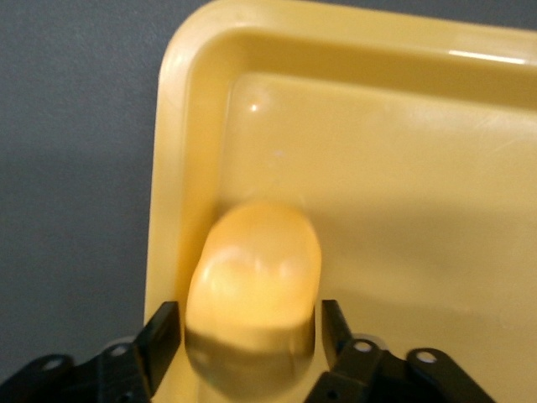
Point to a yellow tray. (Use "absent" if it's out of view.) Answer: [178, 168]
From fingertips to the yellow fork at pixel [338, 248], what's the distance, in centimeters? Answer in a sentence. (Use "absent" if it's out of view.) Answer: absent
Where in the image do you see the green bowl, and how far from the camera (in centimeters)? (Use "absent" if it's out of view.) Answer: absent
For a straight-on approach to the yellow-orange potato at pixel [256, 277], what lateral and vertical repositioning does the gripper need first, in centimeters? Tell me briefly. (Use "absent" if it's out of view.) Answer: Roughly 0 centimetres right and 4 centimetres up.
